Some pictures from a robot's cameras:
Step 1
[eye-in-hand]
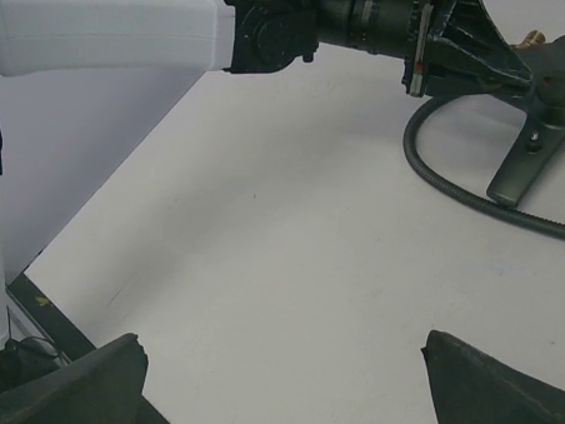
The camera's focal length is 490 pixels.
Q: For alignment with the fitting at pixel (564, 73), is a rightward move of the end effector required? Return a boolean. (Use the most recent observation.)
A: true
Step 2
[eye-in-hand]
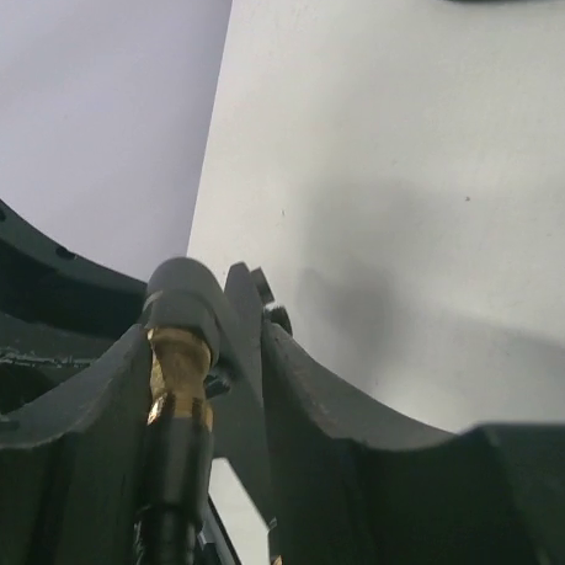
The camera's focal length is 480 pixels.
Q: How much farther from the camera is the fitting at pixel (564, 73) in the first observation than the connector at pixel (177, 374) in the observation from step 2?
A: 26.4 cm
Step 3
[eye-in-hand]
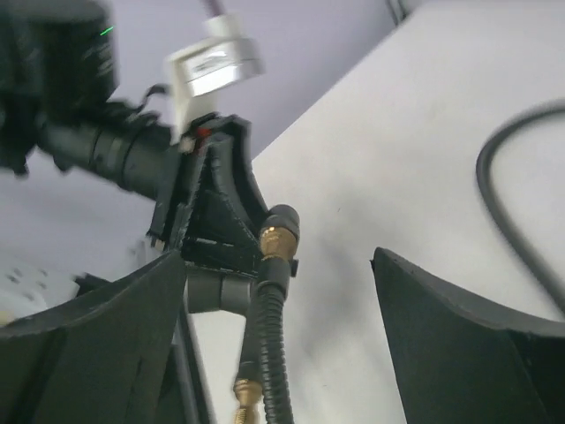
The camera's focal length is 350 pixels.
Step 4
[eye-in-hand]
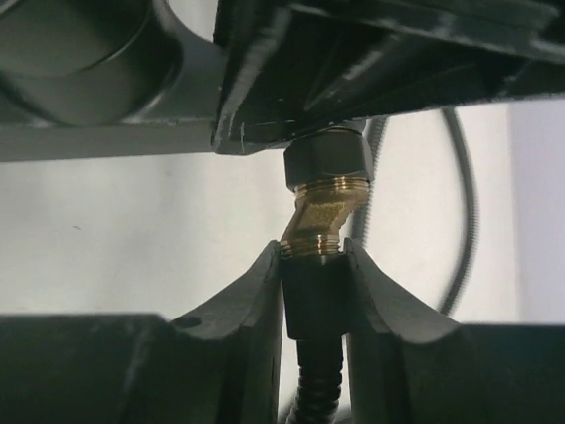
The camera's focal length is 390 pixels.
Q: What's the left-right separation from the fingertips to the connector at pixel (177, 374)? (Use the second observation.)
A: left 0.9 cm
